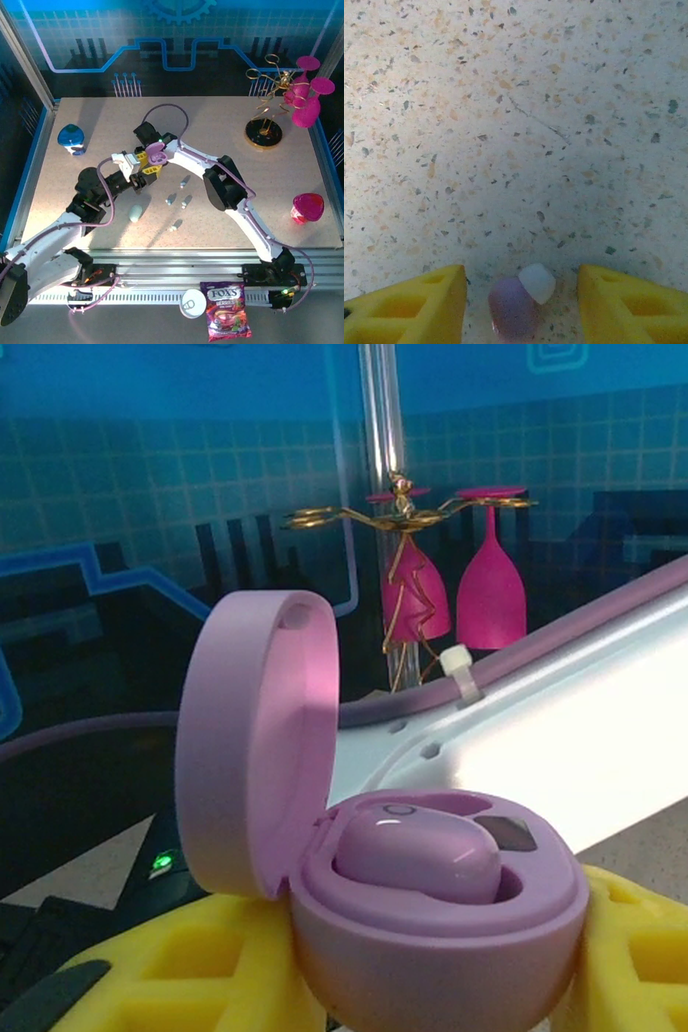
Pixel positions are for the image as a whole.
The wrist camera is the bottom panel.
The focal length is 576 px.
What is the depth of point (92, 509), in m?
0.541
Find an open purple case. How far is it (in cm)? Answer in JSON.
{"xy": [253, 739], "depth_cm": 5.7}
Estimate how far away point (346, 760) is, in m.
0.154
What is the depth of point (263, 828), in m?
0.070
